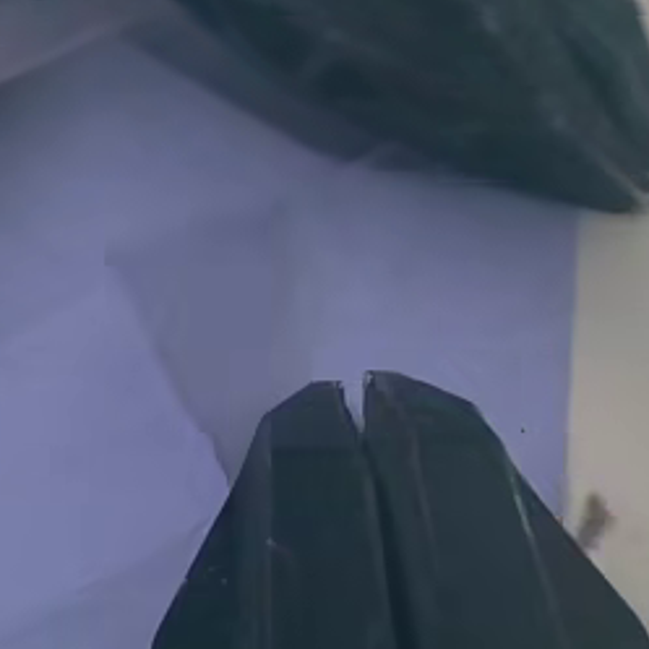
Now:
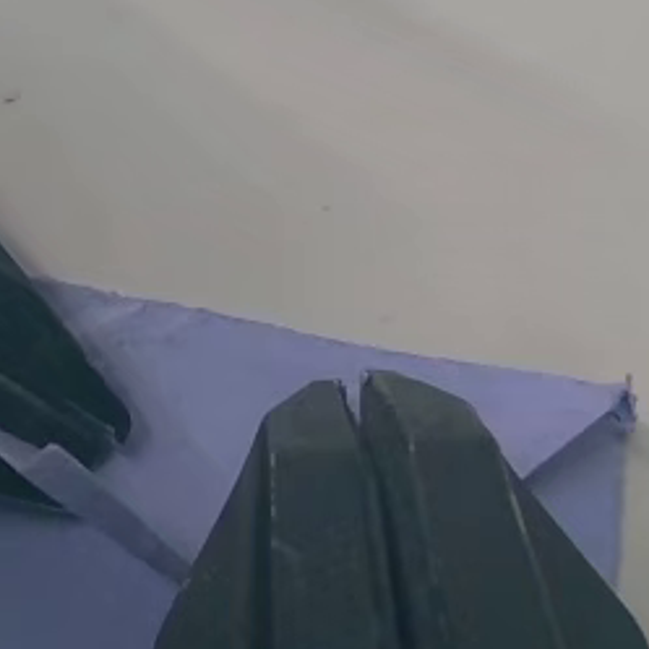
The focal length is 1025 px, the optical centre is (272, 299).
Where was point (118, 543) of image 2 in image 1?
[219, 220]
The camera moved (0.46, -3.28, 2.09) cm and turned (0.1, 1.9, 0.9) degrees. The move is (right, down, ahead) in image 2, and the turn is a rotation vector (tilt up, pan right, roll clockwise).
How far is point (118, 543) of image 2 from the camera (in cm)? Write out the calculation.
In image 1: (219, 220)
Lens distortion: small
Without the rotation = (219, 220) rotated by (-0.1, -1.9, -0.9) degrees = (184, 223)
Disparity in y = 223 - 543 = -320 px
Pixels from centre = 223 - 299 = -76 px
Depth = (focal length * move down - pixels from centre * move ahead) / disparity = (1025 * (-3.28) - (-76) * 2.09) / (-320) = (-3362 - (-158.84)) / (-320) = -3203.16 / (-320) = 10.0 cm
